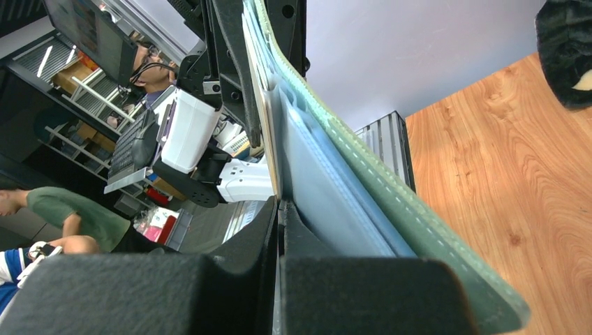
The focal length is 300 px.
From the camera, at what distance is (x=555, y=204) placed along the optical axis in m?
0.364

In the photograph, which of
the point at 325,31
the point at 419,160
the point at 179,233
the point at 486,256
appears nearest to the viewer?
the point at 486,256

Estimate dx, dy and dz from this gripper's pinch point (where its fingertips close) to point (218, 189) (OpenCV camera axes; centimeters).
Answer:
(-11.7, 2.0, 34.6)

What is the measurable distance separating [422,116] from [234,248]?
2.080 ft

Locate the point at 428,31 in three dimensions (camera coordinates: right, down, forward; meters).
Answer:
(0.258, -0.257, 0.569)

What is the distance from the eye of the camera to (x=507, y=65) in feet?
1.815

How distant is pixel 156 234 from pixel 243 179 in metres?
3.192

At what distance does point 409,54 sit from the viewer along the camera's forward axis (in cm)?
60.9

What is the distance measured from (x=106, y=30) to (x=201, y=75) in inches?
14.35

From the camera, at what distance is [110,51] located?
24.47 inches

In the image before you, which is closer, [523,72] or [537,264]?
[537,264]

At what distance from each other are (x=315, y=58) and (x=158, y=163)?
1.287 ft

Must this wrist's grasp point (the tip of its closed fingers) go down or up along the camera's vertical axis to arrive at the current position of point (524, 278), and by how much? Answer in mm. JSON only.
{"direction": "down", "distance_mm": 109}

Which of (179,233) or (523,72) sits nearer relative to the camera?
(523,72)

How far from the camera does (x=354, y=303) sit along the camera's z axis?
31 millimetres

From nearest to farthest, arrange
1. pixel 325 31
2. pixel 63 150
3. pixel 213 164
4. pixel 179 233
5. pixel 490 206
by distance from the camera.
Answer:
pixel 490 206 < pixel 213 164 < pixel 325 31 < pixel 179 233 < pixel 63 150

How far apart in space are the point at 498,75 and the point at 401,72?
0.578 ft

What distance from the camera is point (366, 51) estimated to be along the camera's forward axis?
24.48 inches

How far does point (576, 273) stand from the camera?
31.2cm

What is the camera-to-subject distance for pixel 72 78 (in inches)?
138.58

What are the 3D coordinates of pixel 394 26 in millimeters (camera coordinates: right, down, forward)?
(195, -269, 578)

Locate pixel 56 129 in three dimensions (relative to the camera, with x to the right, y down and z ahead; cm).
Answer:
(-300.4, -46.0, 377.7)

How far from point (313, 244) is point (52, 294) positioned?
6.4 centimetres

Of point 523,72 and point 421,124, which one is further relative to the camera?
point 421,124

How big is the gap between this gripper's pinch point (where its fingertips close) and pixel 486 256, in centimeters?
35.7

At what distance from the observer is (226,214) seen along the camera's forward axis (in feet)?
9.778

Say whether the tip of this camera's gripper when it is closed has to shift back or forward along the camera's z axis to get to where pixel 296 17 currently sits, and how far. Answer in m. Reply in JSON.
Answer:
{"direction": "forward", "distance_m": 0.032}
